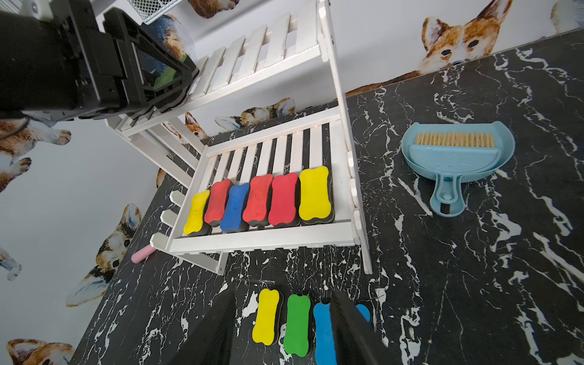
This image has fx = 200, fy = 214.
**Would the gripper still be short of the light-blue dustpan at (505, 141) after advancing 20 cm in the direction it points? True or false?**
True.

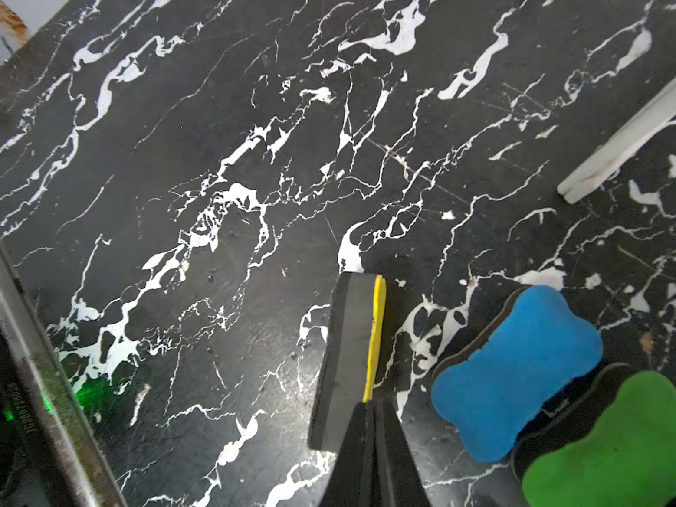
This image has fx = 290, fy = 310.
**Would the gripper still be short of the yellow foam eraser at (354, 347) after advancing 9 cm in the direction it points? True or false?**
False.

